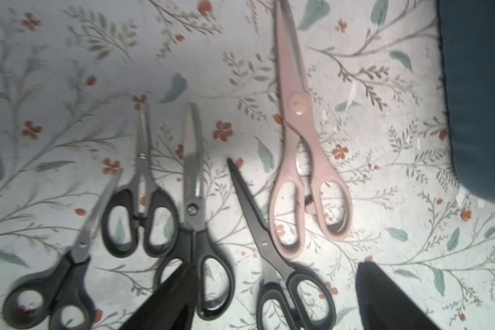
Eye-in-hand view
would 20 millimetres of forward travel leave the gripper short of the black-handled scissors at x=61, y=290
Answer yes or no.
yes
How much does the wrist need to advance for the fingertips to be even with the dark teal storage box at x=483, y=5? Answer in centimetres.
11.0 centimetres
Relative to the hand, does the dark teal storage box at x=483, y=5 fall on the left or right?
right
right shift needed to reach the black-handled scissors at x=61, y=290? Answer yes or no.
no
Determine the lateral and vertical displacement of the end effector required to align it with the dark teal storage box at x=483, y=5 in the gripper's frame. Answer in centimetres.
14.0 centimetres to the right / 10.1 centimetres up
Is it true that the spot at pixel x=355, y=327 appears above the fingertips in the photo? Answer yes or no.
no
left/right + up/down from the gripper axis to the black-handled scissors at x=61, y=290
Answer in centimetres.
16.9 centimetres to the left / 8.5 centimetres down
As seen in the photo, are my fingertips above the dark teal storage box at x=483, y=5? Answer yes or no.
no
